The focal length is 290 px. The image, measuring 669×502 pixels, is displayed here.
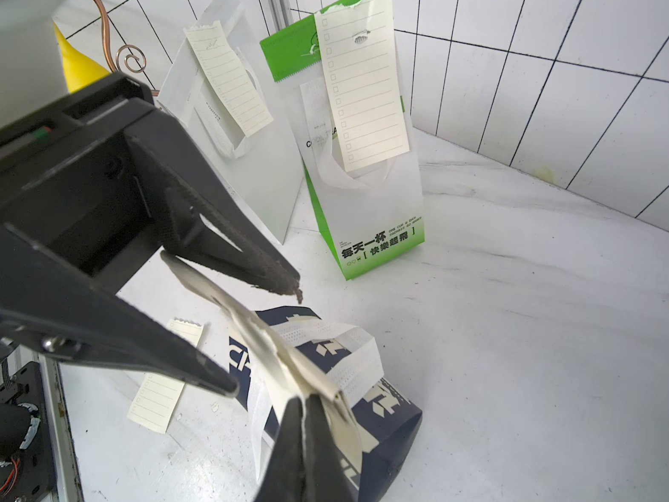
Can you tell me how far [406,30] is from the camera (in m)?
0.455

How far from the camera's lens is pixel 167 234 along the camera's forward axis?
4.98 inches

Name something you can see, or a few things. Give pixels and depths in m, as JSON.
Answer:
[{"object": "white-and-green bag", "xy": [374, 206], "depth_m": 0.338}, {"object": "white bag", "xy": [259, 181], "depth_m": 0.394}, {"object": "cream receipt", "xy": [293, 366], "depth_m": 0.100}]

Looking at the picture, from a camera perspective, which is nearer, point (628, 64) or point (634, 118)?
point (628, 64)

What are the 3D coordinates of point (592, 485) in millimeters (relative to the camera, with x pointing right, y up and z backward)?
(219, -188, -273)

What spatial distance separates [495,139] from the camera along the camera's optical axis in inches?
18.36

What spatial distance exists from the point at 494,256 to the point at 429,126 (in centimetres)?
26.3

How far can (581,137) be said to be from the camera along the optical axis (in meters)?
0.389

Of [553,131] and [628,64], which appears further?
[553,131]

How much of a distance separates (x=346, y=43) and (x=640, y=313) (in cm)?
39.2

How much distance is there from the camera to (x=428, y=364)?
33.7cm

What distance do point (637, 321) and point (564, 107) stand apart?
9.29 inches

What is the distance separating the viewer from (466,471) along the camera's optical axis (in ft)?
0.940

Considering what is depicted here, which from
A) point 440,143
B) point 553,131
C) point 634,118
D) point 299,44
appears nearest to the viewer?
point 299,44

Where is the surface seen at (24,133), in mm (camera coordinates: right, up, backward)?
(-99, 35, -80)

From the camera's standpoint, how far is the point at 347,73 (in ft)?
0.882

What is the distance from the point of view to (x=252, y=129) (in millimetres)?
373

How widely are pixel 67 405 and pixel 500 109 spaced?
0.736 meters
